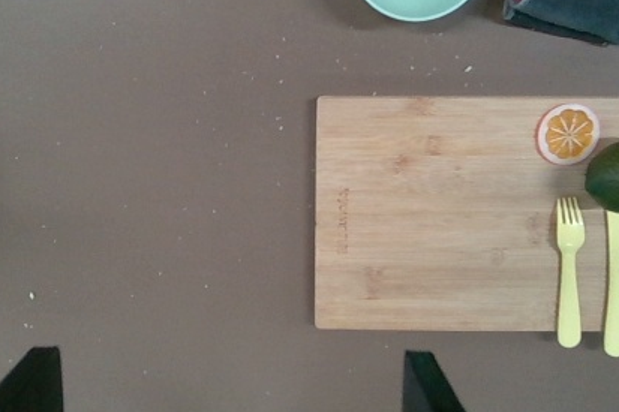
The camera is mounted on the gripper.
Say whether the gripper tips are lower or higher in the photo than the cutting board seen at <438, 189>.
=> Lower
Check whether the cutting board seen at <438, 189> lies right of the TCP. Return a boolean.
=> True
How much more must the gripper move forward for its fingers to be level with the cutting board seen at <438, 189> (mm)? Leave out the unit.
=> 390
